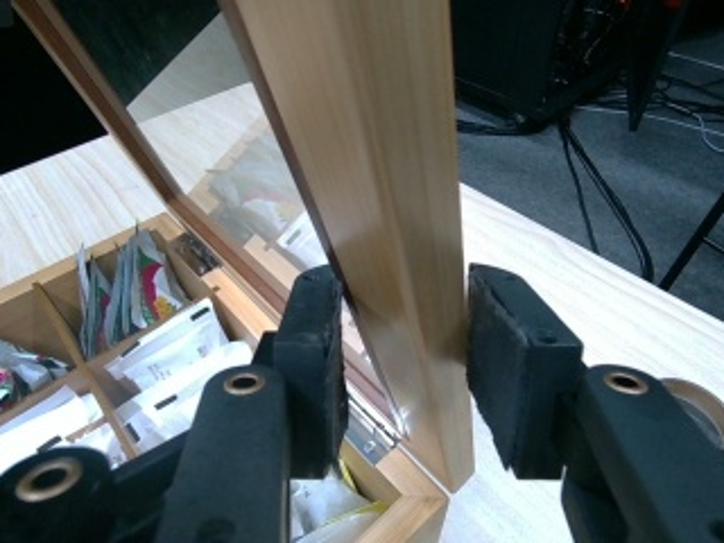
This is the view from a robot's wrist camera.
Operator: camera-to-spot at pixel (x=578, y=37) minus camera-to-spot at pixel (x=283, y=397)? Roughly is fine.
Robot: 154 cm.
Operator: camera-to-spot at pixel (x=700, y=37) minus camera-to-spot at pixel (x=204, y=367)? Roughly is fine.
Robot: 163 cm.
Operator: camera-to-spot at pixel (x=1, y=399) minus camera-to-spot at pixel (x=247, y=408)? Roughly is fine.
Robot: 15 cm.
Operator: Depth of the spot at pixel (x=501, y=521) from the viewer? Roughly is fine.
Robot: It's roughly 24 cm from the lens.
